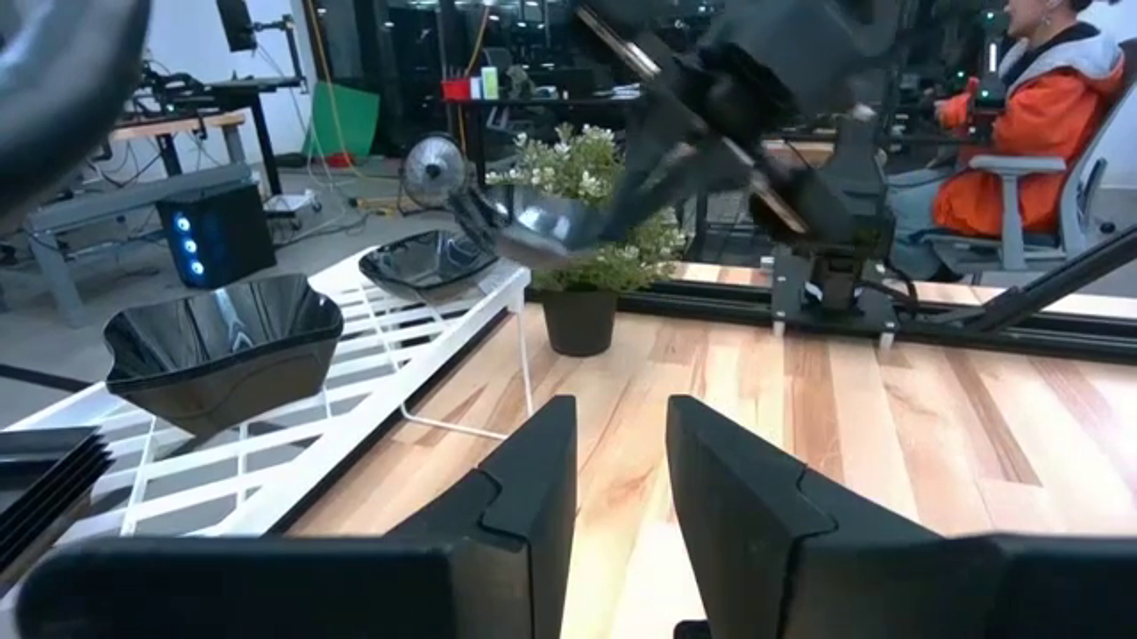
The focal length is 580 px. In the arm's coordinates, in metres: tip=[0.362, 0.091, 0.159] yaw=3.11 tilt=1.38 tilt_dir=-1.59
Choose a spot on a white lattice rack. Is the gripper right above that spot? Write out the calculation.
White lattice rack: at (183, 487)
Going straight down, the gripper lands: below the picture
Error right in the picture ≈ -0.170 m
Error up in the picture ≈ 0.074 m
Picture right, in the arm's axes = (cos(yaw), sin(yaw)) = (cos(3.11), sin(3.11)) = (-1.000, 0.032)
Picture up, in the arm's axes = (-sin(yaw), cos(yaw)) = (-0.032, -1.000)
Move = error right × picture right + error up × picture up = -0.170 × (-1.000, 0.032) + 0.074 × (-0.032, -1.000) = (0.168, -0.079) m
Goal = tip + move = (0.362, 0.091) + (0.168, -0.079) = (0.530, 0.012) m
Distance to move = √(0.168² + (-0.079)²) = 0.186 m
Lined up (within 0.02 m)? 0.186 ≥ 0.02, so no
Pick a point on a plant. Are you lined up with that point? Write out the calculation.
Plant: at (574, 167)
Going straight down, the gripper lands: below the picture
Error right in the picture ≈ -0.015 m
Error up in the picture ≈ 0.421 m
Picture right, in the arm's axes = (cos(yaw), sin(yaw)) = (cos(3.11), sin(3.11)) = (-1.000, 0.032)
Picture up, in the arm's axes = (-sin(yaw), cos(yaw)) = (-0.032, -1.000)
Move = error right × picture right + error up × picture up = -0.015 × (-1.000, 0.032) + 0.421 × (-0.032, -1.000) = (0.002, -0.421) m
Goal = tip + move = (0.362, 0.091) + (0.002, -0.421) = (0.364, -0.330) m
Distance to move = √(0.002² + (-0.421)²) = 0.421 m
Lined up (within 0.02 m)? 0.421 ≥ 0.02, so no
